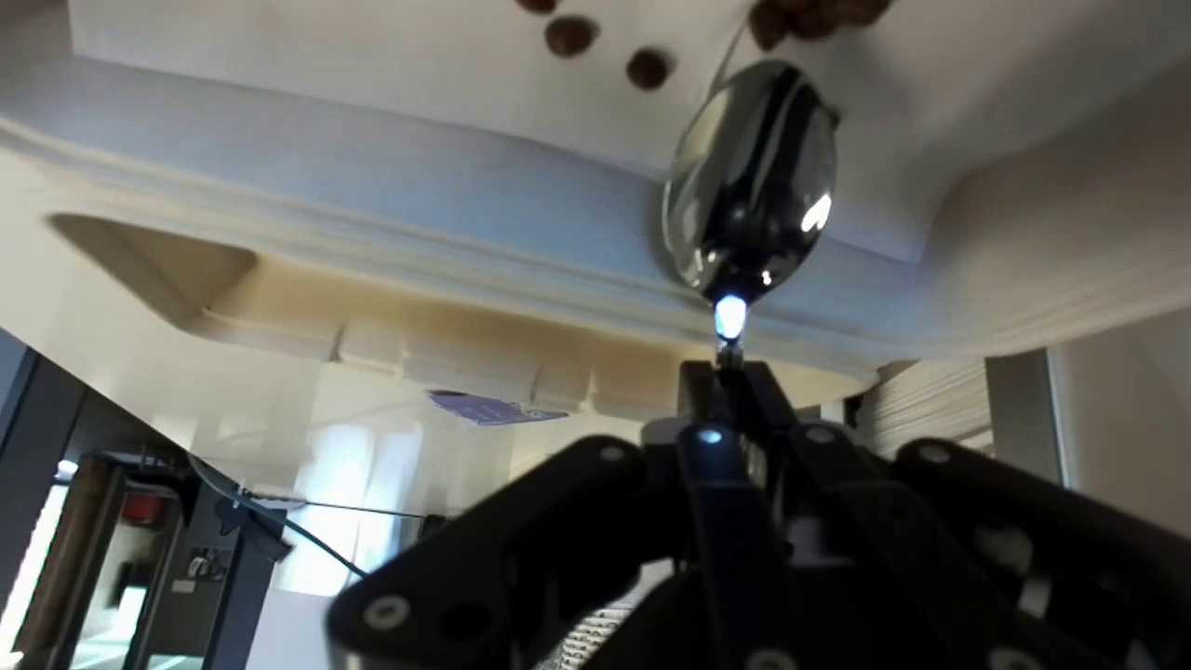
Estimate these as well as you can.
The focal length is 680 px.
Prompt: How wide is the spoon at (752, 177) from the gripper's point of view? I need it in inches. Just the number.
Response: 1.4

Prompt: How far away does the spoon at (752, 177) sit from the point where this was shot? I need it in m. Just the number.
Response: 0.139

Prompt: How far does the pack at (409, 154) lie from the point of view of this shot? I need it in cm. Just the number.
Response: 15.4

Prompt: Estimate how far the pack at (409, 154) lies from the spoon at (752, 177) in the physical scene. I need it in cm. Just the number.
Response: 7.6

